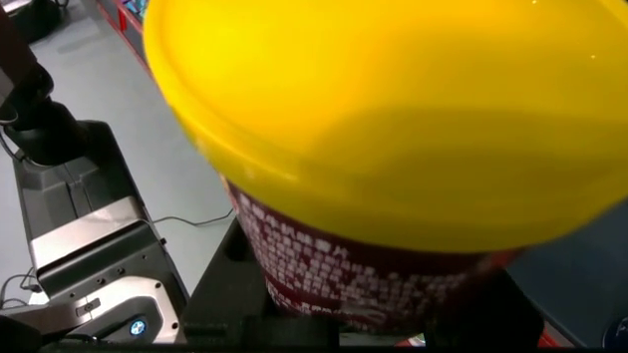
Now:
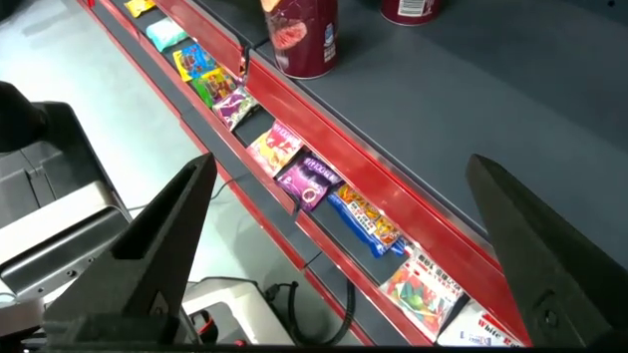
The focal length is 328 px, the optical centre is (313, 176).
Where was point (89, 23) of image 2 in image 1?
[120, 45]
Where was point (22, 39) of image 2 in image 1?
[57, 56]
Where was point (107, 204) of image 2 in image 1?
[138, 218]
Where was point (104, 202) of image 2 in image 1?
[135, 216]
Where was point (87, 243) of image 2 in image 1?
[116, 254]
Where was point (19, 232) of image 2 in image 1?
[58, 240]
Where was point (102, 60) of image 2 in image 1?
[129, 79]
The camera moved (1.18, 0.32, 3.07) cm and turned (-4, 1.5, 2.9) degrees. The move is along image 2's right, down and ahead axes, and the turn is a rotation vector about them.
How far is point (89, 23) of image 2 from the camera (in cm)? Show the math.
Match in image 1: (120, 45)
Lens distortion: small
Without the rotation = (120, 45) rotated by (4, -1.5, -2.9) degrees = (95, 26)
Disparity in x = 95 − 89 = 6 px, too small to triangulate
Depth by eye ≈ 197.2 cm
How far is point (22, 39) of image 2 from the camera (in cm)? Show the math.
Match in image 1: (57, 56)
Lens distortion: small
Without the rotation = (57, 56) rotated by (4, -1.5, -2.9) degrees = (29, 41)
Disparity in x = 29 − 22 = 7 px, too small to triangulate
Depth by eye ≈ 198.5 cm
